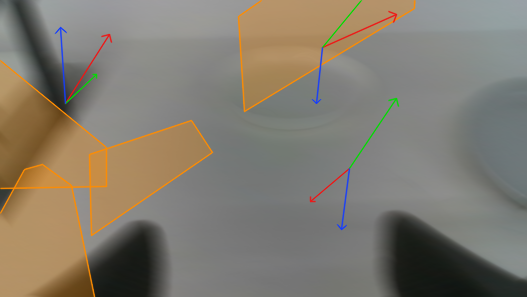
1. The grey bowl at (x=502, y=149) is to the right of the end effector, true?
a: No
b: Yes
b: Yes
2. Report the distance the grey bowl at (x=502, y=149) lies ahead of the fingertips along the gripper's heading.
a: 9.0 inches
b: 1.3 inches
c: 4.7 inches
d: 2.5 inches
a: 9.0 inches
